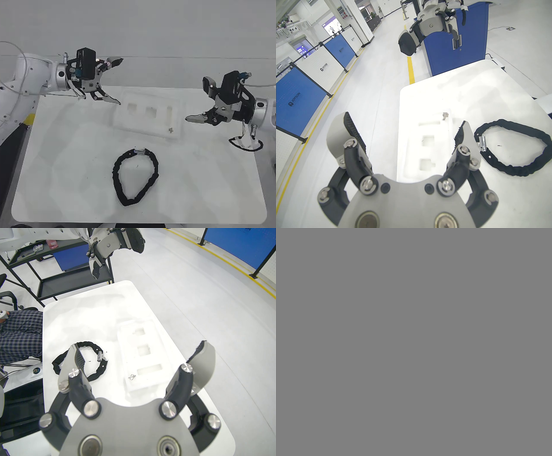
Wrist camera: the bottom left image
Query: The small silver key located at (132, 377) vs the black shelf cart located at (71, 282): is the first one nearer the camera? (yes/no)
Result: yes
Query: I need to know which of the foam tray located at (129, 336) and the spot at (39, 323) is farther from the camera.
Result: I think the spot at (39, 323).
Query: Estimate, in the real 3D scene, the distance from the spot at (230, 245) to the small silver key located at (132, 377). (in inches)
Result: 132.0 inches
Query: Camera distance of the spot at (233, 309), in inches?
Result: I'd estimate 54.8 inches.
Query: Using depth, how far is the black shelf cart located at (71, 282) from the foam tray located at (129, 336), in inches?
Result: Close to 41.4 inches.
Query: What is the distance between the camera and the spot at (230, 245), in inches?
Result: The spot at (230, 245) sits about 75.7 inches away.
Query: By what amount is the spot at (119, 339) deeper than the spot at (147, 373), in inches?
Result: Something like 2.6 inches.
